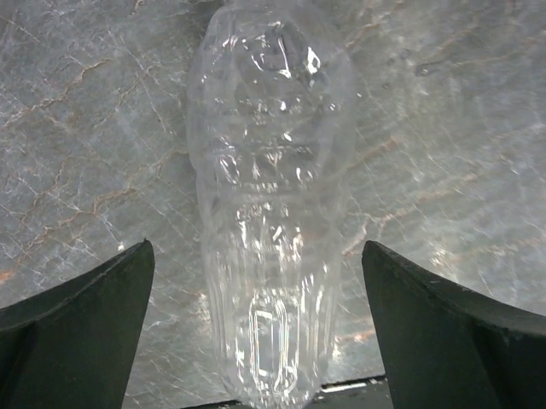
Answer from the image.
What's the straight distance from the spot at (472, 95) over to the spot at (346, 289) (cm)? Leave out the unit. 12.3
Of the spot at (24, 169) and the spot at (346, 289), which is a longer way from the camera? spot at (346, 289)
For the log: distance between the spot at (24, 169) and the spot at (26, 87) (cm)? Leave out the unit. 4.5
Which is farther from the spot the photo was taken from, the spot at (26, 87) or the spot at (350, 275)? spot at (350, 275)
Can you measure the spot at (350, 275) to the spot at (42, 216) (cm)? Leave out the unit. 17.9
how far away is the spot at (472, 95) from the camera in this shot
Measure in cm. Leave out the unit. 16.2
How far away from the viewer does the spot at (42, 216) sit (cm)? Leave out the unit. 20.2
